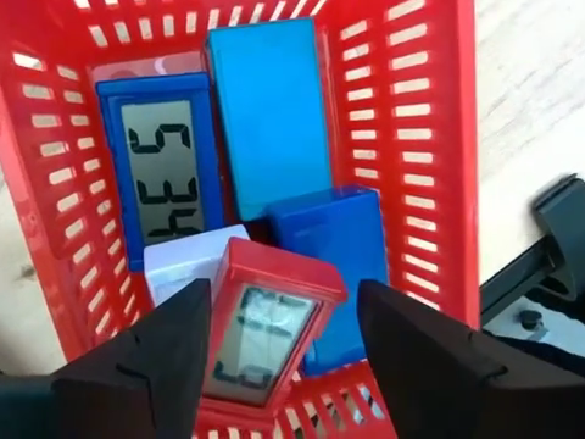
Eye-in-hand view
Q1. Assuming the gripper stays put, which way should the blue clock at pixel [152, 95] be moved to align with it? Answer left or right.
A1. Right.

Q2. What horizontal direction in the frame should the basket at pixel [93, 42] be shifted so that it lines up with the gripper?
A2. Right.

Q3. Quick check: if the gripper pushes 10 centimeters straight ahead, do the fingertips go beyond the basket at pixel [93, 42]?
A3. Yes.

